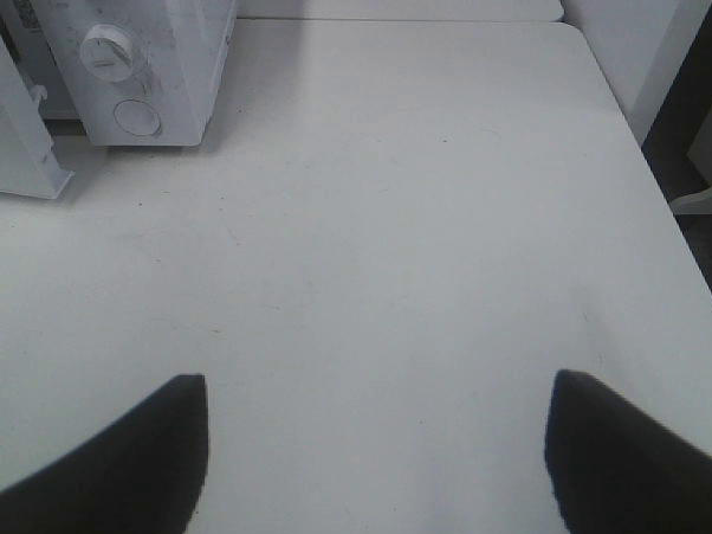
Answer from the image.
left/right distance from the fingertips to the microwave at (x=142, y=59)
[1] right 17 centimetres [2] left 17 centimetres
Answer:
[2]
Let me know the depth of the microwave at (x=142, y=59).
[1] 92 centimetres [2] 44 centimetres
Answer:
[2]
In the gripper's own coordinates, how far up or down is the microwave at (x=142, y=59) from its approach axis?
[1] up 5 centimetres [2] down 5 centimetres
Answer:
[1]
